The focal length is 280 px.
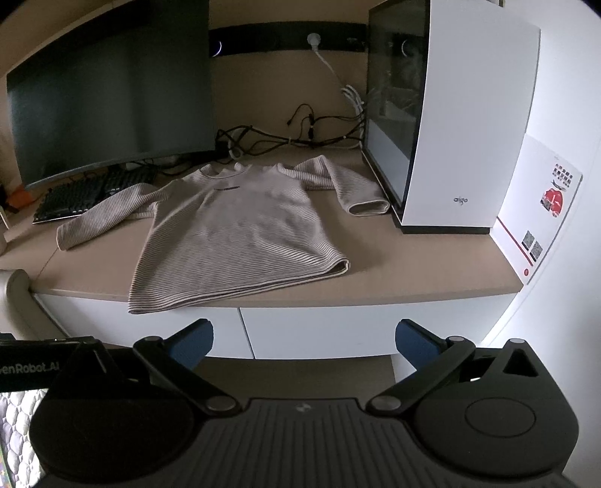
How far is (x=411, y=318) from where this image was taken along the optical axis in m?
0.408

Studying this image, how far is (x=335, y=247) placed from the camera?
411mm

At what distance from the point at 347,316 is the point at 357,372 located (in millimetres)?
800

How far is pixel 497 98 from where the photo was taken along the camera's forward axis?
29.9cm

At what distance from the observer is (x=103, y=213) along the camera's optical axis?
51.2 cm

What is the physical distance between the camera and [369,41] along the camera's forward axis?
1.678 feet

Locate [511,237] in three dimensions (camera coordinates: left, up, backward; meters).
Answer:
(-0.372, 0.035, -0.402)

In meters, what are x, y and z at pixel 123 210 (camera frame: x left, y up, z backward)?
(0.375, 0.099, -0.513)

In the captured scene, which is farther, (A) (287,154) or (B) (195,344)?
(A) (287,154)

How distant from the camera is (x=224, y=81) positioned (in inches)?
24.92

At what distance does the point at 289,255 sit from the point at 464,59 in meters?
0.393

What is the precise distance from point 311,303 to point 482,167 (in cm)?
35.1

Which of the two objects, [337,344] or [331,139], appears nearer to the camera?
[337,344]

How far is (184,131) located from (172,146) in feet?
0.160

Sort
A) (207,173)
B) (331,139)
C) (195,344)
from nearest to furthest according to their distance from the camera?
(195,344) < (207,173) < (331,139)

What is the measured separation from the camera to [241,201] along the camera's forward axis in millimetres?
553

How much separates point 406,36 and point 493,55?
0.139 m

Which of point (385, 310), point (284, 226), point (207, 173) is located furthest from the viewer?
point (207, 173)

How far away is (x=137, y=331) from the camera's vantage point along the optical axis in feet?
1.444

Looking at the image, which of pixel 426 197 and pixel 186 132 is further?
pixel 186 132

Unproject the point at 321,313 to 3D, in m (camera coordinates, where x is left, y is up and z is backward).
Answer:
(-0.029, -0.080, -0.398)

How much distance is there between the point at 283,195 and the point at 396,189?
22.1 cm

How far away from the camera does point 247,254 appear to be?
436 mm
